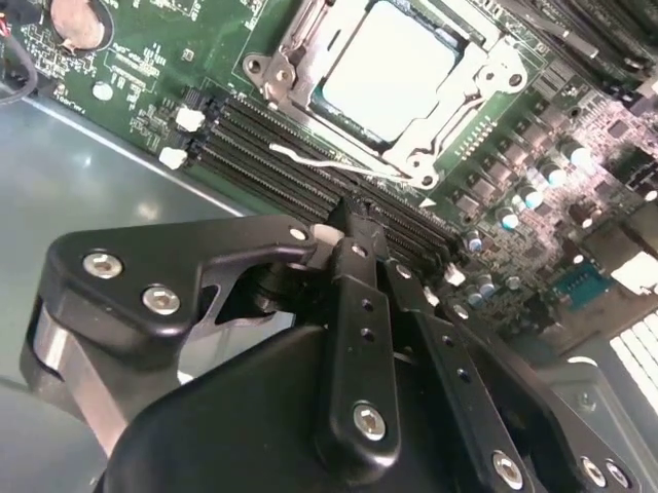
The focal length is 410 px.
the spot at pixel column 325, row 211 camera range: 20.5 cm.
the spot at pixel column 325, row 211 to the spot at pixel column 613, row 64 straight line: 13.5 cm.
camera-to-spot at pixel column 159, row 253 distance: 7.9 cm.
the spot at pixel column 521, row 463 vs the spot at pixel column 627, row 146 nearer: The spot at pixel column 521, row 463.
